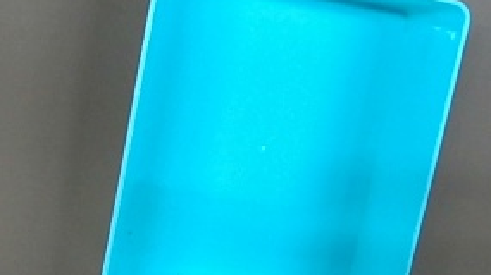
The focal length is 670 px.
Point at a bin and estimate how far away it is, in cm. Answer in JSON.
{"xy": [286, 162], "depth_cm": 61.5}
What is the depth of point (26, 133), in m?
0.584
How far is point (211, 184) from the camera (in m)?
0.609
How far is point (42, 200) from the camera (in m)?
0.593
